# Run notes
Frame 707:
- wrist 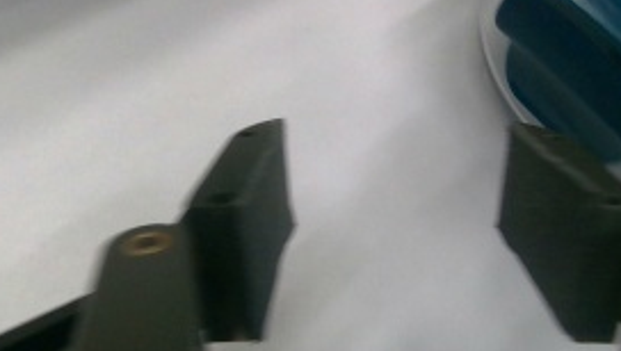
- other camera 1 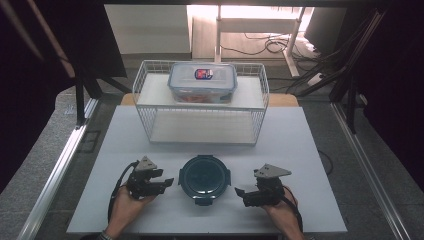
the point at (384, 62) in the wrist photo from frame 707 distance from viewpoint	16.4 centimetres
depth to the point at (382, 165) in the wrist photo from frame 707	14.8 centimetres
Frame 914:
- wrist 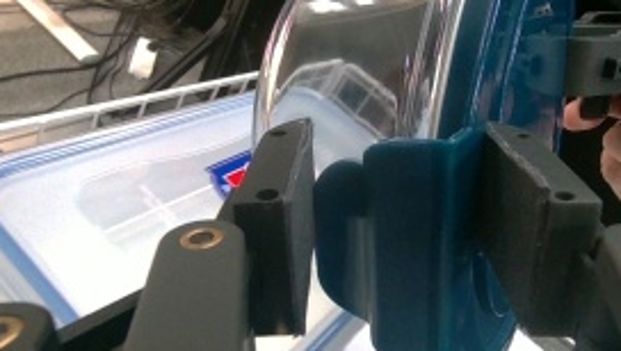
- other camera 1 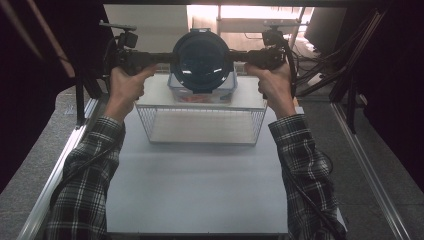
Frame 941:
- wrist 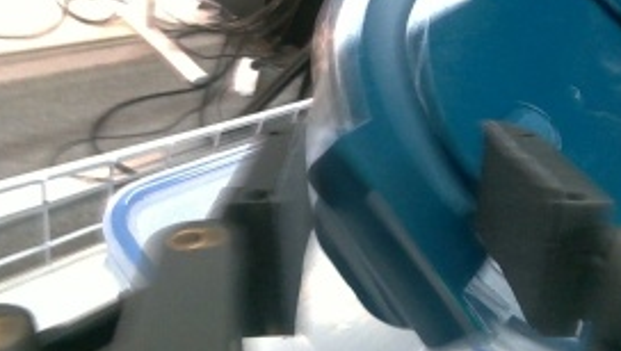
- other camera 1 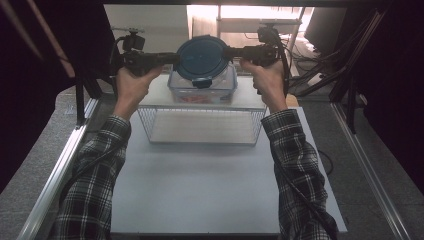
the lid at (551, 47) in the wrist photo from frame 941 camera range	15.1 centimetres
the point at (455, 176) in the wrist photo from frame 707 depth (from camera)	14.7 centimetres
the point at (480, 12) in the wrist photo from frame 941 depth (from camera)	14.5 centimetres
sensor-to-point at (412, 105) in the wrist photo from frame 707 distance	15.7 centimetres
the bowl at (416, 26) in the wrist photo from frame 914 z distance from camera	11.5 centimetres
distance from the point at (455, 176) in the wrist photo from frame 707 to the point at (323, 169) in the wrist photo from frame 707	4.0 centimetres
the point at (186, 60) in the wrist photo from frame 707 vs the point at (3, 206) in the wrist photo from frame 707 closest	The point at (3, 206) in the wrist photo from frame 707
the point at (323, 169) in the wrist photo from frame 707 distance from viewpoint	14.7 centimetres
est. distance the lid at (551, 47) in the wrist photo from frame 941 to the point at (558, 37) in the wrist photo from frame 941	0.6 centimetres
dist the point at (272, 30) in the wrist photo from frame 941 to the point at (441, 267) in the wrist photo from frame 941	207.9 centimetres
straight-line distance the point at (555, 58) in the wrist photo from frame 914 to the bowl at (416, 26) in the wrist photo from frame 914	9.2 centimetres
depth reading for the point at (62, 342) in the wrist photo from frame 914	7.1 centimetres
